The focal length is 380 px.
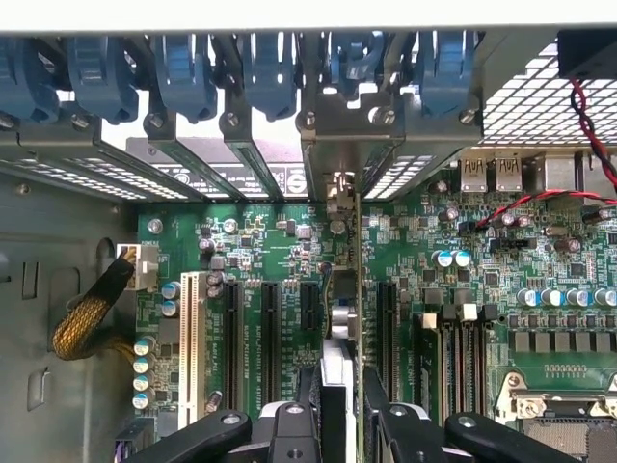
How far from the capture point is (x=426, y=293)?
7.98 inches

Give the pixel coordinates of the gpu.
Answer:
(343, 318)

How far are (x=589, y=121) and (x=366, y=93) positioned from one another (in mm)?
55

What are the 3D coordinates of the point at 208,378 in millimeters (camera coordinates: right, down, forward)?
(-53, 77, 204)

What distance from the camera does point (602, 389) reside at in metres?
0.199

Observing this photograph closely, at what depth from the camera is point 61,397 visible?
15.9 centimetres

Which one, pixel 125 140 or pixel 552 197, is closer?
pixel 125 140

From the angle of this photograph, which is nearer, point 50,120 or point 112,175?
point 50,120

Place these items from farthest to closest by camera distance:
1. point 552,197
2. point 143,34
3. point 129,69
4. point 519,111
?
point 552,197, point 519,111, point 129,69, point 143,34

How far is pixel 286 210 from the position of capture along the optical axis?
209 millimetres

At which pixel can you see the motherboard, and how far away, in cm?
(280,251), 20.8 cm

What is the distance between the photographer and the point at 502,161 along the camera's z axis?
191 mm

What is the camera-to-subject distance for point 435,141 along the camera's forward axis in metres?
0.100

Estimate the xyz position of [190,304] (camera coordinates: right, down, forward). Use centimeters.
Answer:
(-6.0, 3.5, 19.5)

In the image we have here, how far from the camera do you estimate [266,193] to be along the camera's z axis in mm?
188

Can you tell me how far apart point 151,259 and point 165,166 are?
0.263 feet

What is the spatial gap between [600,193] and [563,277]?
0.165ft

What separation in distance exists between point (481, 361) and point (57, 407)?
0.200m

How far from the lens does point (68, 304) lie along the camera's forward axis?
16.3 cm
